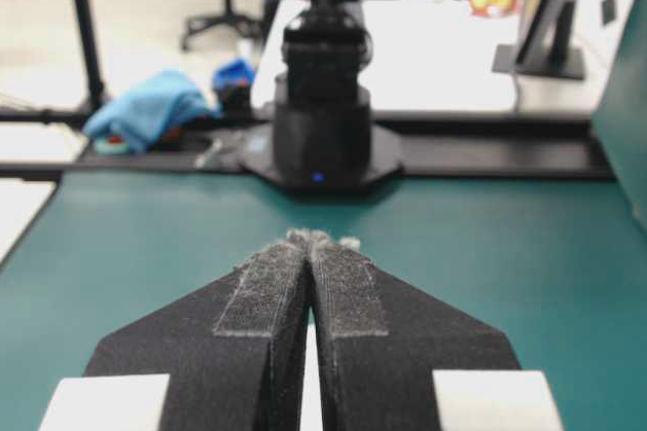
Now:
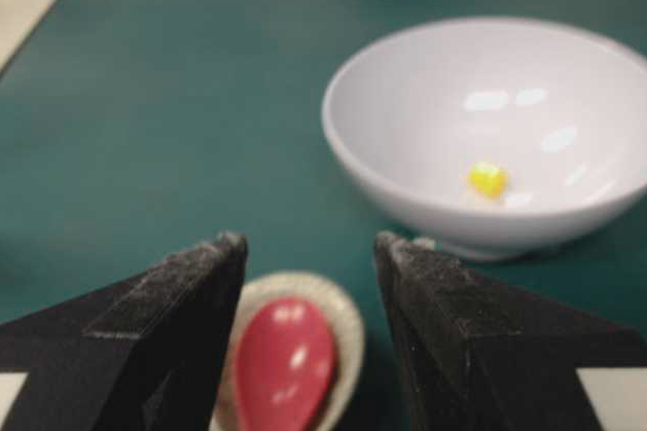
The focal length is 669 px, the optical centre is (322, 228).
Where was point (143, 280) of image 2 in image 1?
on the gripper
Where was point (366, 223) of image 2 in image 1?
out of view
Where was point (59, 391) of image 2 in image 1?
on the gripper
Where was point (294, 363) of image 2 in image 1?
out of view
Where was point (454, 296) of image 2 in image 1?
on the gripper
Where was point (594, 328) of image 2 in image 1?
on the gripper
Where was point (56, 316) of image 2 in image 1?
on the gripper
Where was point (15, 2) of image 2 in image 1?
out of view
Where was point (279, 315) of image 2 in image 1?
out of view
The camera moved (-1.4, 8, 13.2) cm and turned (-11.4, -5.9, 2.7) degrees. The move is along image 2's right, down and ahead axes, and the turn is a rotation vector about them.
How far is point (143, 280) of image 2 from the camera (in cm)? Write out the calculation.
Match in image 1: it moves with the camera, so can't triangulate
Depth ≈ 11.3 cm
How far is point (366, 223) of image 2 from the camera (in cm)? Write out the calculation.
Match in image 1: out of view, so can't triangulate
Depth ≈ 34.5 cm
